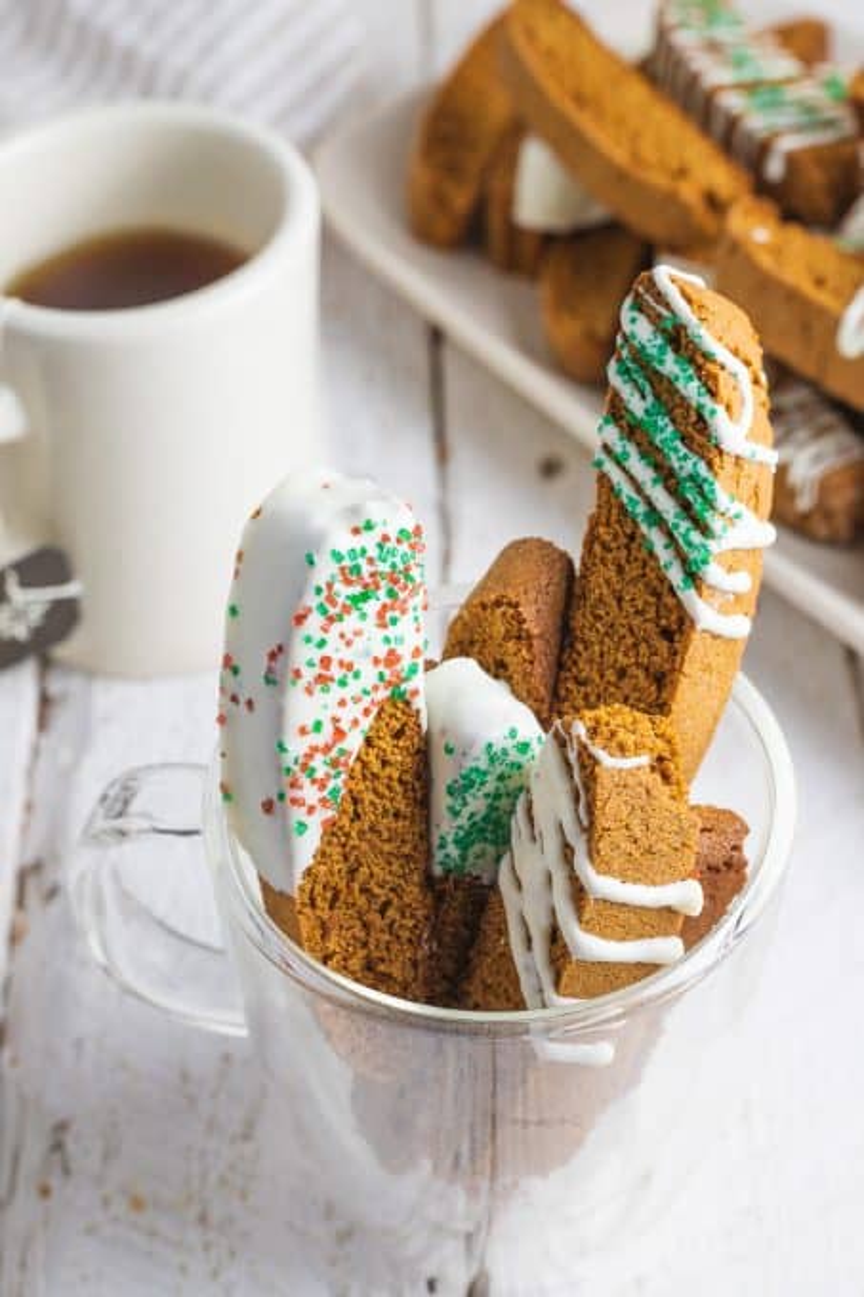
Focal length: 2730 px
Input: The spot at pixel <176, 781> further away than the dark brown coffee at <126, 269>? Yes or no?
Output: no
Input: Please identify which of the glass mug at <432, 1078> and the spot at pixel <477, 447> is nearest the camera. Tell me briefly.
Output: The glass mug at <432, 1078> is closer to the camera.
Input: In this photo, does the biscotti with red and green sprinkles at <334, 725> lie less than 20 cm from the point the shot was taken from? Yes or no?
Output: no
